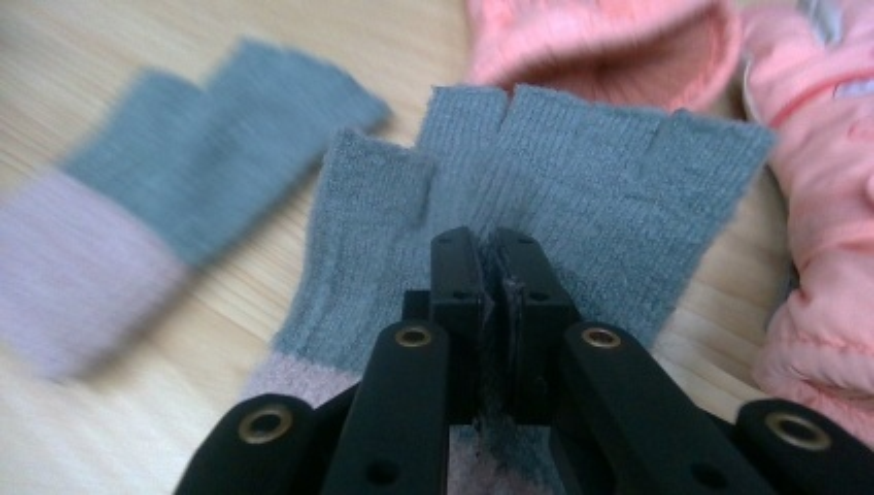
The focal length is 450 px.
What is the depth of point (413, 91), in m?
0.207
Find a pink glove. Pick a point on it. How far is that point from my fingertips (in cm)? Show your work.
Where the fingertips would meet: pixel (471, 273), depth ~ 11.2 cm
Pink glove: pixel (673, 44), depth ~ 15.7 cm
Forward = object depth - fingertip depth = 15.7 - 11.2 = 4.5 cm
Right of the fingertips ~ 7.5 cm
Down from the fingertips ~ -7.8 cm
Distance = sqrt(forward**2 + right**2 + down**2) = sqrt(4.5**2 + 7.5**2 + (-7.8)**2) = 11.7 cm
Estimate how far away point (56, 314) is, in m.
0.140
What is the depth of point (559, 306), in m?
0.071
